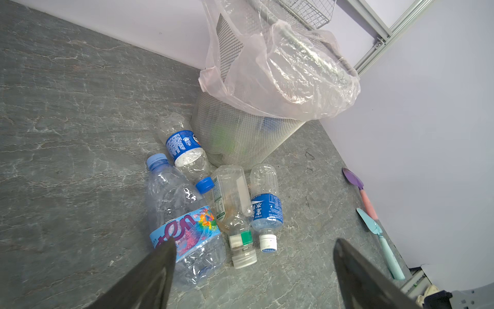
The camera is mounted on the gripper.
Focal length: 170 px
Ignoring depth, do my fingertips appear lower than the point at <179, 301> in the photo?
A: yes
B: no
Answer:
B
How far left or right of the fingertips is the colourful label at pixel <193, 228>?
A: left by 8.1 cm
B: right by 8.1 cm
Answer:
A
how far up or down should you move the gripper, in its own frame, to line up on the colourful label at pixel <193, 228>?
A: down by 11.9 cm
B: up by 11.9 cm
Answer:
A
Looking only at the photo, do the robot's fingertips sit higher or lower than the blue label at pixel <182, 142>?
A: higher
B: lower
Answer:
B
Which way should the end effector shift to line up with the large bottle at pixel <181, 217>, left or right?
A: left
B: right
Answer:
A
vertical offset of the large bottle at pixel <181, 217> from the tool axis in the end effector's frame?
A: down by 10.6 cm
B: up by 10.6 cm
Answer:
A
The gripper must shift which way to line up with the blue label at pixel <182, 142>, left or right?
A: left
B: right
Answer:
A
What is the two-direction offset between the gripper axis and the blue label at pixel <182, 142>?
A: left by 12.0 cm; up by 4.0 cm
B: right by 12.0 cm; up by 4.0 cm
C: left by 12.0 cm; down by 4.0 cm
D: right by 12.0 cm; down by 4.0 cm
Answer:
C
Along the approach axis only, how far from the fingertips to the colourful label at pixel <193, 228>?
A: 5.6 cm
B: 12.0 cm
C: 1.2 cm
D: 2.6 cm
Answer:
B
